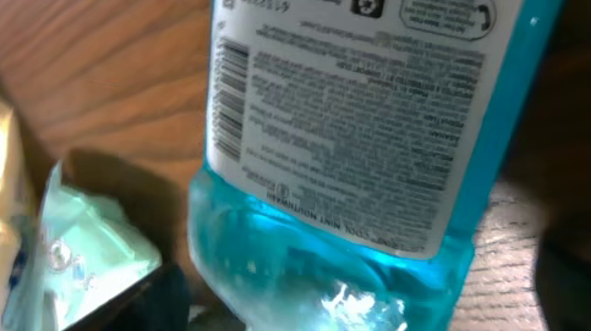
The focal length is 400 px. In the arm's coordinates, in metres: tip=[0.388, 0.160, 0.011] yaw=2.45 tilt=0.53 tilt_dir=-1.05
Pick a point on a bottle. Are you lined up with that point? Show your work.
Bottle: pixel (384, 20)
Where the gripper would land: (349, 286)
Error right in the image ≈ 0.014 m
Error up in the image ≈ 0.061 m
Image right, in the arm's axes = (cos(yaw), sin(yaw)) = (cos(2.45), sin(2.45)) = (-0.770, 0.638)
Image up, in the arm's axes = (-sin(yaw), cos(yaw)) = (-0.638, -0.770)
Move = error right × image right + error up × image up = 0.014 × (-0.770, 0.638) + 0.061 × (-0.638, -0.770) = (-0.050, -0.038) m
New position = tip + move = (0.388, 0.160) + (-0.050, -0.038) = (0.338, 0.122) m
Length of the move = √((-0.050)² + (-0.038)²) = 0.063 m
Lined up (within 0.02 m)? 0.063 ≥ 0.02, so no
